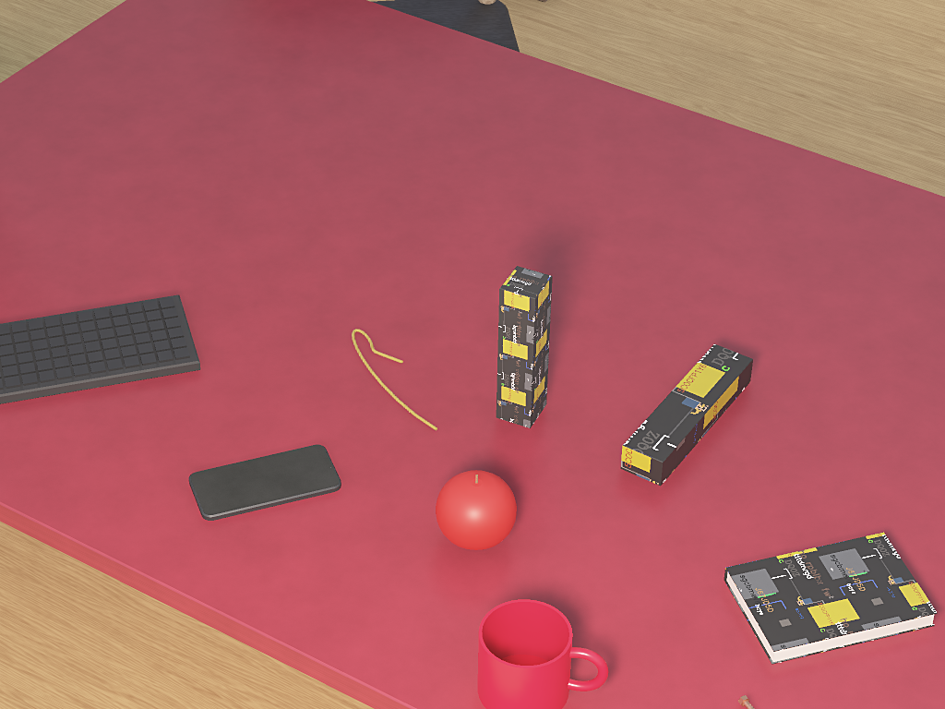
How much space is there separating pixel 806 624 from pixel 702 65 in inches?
86.12

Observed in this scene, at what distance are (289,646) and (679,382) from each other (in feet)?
1.804

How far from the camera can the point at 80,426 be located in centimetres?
237.0

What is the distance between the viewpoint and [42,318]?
249.2 centimetres

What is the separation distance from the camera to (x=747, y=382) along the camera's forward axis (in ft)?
7.978

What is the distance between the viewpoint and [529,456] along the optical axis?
2341 mm

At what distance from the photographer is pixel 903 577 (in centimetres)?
217.9

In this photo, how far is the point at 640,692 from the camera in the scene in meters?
2.079

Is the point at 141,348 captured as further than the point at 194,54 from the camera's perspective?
No

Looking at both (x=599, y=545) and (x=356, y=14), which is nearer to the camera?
(x=599, y=545)

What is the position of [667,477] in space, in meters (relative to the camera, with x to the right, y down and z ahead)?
(0.209, 0.132, 2.315)

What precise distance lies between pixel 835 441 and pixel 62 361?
0.866 m

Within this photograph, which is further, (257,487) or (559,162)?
(559,162)

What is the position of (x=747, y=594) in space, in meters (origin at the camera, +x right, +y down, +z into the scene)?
(0.274, 0.240, 2.157)

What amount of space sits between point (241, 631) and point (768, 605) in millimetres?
525

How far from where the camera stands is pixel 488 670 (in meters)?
2.025

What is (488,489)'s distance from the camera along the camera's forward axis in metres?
2.189

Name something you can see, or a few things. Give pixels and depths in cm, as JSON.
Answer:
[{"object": "box", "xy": [523, 346], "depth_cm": 230.8}, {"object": "book", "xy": [829, 597], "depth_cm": 215.5}]
